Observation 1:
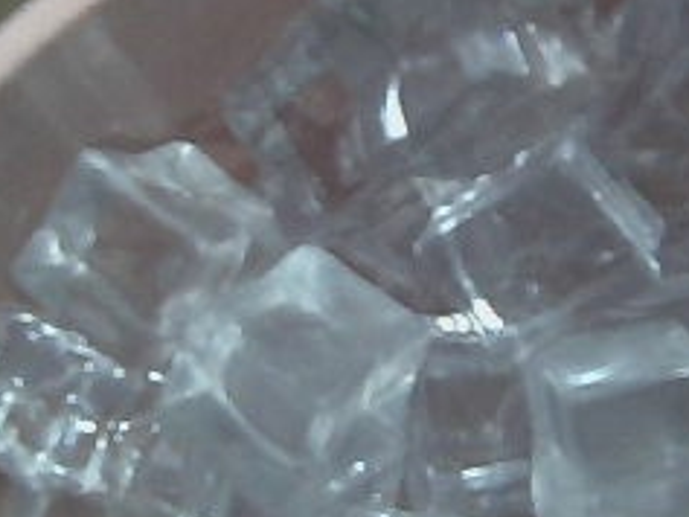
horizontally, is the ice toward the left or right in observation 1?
left
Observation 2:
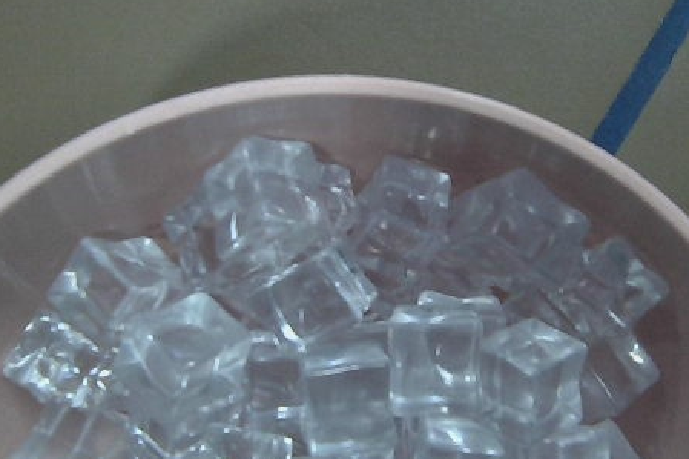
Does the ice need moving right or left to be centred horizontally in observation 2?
left
